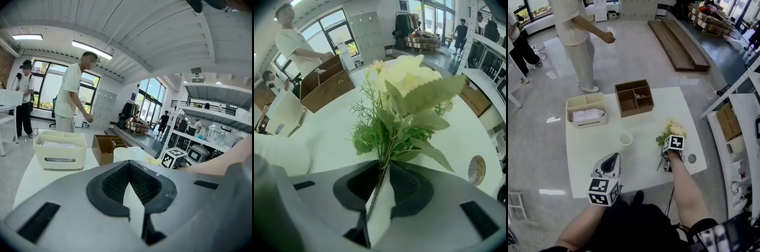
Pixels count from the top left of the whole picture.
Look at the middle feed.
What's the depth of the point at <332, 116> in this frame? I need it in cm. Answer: ~19.4 cm
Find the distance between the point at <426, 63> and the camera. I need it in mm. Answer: ~1181 mm
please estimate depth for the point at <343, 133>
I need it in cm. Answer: ~15.7 cm
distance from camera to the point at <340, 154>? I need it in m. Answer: ~0.136 m
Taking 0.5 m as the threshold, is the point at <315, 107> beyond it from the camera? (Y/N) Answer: N
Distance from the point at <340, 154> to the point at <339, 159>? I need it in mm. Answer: ~10 mm
